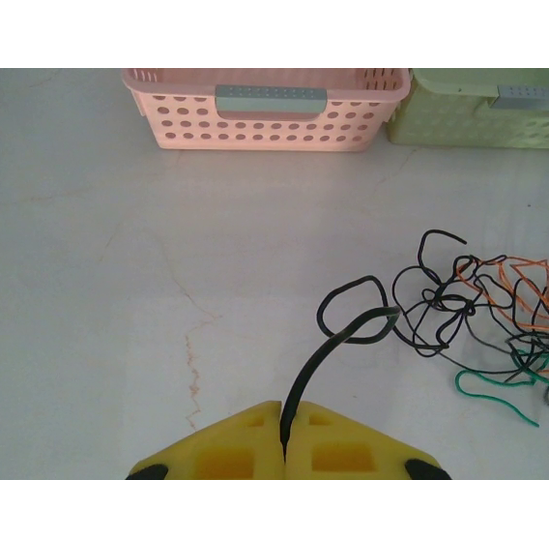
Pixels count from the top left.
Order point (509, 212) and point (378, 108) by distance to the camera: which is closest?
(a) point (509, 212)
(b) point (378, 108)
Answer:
b
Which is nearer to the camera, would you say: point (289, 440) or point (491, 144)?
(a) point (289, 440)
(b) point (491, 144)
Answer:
a
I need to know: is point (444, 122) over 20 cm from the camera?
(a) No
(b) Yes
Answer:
b
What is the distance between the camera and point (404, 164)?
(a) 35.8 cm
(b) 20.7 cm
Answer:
a
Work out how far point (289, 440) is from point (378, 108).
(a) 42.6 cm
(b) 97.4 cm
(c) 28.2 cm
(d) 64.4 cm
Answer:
c
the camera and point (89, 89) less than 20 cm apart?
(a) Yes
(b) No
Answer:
b
